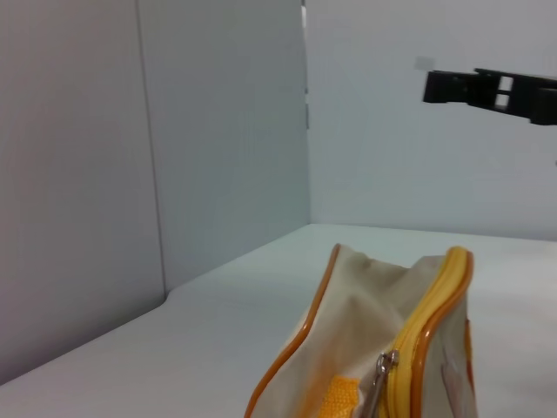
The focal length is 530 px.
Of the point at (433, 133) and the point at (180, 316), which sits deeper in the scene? point at (433, 133)
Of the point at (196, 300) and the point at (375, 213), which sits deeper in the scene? point at (375, 213)
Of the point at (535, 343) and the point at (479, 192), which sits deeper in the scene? point at (479, 192)
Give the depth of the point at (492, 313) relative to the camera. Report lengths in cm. 52.2
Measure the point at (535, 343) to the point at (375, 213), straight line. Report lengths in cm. 46.3
